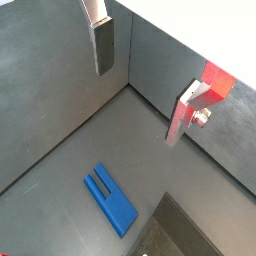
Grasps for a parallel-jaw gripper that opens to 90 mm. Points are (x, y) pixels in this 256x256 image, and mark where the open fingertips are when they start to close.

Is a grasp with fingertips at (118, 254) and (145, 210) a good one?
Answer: No

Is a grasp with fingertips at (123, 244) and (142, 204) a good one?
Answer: No

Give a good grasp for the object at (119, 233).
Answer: [[95, 215], [122, 183]]

